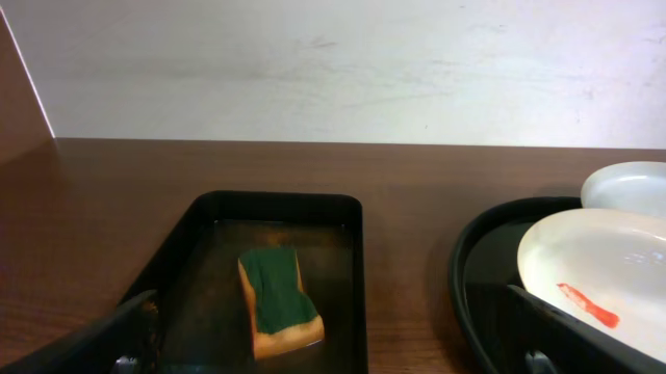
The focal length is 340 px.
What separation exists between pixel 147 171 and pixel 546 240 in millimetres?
552

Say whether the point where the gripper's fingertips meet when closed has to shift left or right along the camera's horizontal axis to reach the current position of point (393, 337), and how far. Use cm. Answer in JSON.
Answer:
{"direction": "right", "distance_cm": 5.0}

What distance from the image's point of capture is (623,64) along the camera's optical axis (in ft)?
1.811

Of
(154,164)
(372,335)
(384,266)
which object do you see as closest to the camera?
(372,335)

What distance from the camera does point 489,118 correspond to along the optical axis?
0.605m

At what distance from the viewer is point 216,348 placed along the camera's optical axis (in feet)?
0.862

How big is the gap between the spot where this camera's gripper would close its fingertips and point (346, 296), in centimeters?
22.6

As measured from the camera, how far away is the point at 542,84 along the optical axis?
0.572m

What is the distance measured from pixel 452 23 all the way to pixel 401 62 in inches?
3.80

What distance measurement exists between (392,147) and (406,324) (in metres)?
0.388

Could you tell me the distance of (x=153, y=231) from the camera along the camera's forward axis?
1.313 feet

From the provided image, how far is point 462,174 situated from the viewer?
528 millimetres

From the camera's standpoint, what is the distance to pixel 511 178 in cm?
51.9

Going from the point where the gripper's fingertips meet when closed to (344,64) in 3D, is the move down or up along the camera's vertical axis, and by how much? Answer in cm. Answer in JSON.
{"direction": "up", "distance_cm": 24.1}

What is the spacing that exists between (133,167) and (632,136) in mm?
873

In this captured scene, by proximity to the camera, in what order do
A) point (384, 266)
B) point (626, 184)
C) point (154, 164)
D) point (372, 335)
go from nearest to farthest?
1. point (372, 335)
2. point (384, 266)
3. point (626, 184)
4. point (154, 164)

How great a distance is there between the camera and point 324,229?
15.67 inches

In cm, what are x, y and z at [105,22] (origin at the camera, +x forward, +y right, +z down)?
(55.2, -37.8, -27.4)

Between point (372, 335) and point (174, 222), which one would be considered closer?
point (372, 335)

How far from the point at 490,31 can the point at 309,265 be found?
18.45 inches

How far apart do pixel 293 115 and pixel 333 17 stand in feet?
0.582

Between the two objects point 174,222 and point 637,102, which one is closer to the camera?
point 174,222

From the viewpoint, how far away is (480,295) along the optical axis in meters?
0.311

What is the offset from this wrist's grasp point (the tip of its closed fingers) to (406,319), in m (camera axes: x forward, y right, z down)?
(0.198, 0.064, 0.081)

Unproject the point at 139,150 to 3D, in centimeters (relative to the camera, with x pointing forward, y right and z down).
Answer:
(60.1, -34.8, -6.8)

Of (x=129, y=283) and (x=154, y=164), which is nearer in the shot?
(x=129, y=283)

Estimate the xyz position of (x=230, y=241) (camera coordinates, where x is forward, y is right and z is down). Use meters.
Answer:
(0.376, -0.116, 0.060)
